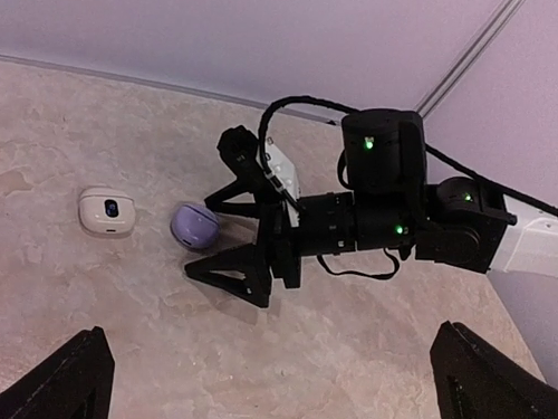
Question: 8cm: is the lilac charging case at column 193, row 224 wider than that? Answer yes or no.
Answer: No

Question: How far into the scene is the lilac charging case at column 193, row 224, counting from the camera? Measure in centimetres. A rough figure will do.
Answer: 38

